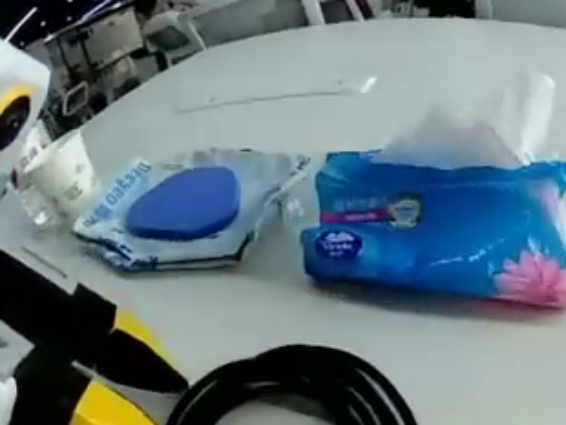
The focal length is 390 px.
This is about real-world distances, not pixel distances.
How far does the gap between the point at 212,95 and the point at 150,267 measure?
0.41 m

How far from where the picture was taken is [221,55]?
955 millimetres

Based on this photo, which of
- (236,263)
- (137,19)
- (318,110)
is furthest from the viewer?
(137,19)

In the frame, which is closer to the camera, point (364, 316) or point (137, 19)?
point (364, 316)

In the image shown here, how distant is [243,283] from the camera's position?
0.23 metres

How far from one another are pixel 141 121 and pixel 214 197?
42.4 centimetres

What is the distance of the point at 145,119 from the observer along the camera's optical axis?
637 mm

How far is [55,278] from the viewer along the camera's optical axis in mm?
160

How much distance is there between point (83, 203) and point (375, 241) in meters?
0.32

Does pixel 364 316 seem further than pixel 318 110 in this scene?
No

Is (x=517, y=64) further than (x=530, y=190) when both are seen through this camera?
Yes

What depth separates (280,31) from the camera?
1.05 meters

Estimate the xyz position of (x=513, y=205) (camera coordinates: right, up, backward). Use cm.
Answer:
(10.3, 0.8, -15.3)

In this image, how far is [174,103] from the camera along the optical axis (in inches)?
25.95

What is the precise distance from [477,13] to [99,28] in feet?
16.05

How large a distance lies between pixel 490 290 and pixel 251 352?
119 mm

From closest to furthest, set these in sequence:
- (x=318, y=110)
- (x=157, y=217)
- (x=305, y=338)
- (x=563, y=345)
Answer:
(x=563, y=345) < (x=305, y=338) < (x=157, y=217) < (x=318, y=110)

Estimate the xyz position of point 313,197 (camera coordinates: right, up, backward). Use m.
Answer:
(0.021, 0.010, -0.274)

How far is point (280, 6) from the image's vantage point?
42.59 inches

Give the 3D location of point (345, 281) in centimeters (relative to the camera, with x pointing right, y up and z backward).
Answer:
(3.4, -3.7, -20.2)

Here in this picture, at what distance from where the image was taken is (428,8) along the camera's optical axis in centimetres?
217.6

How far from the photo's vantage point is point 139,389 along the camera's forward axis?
0.17 m

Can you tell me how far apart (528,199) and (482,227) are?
0.03 meters
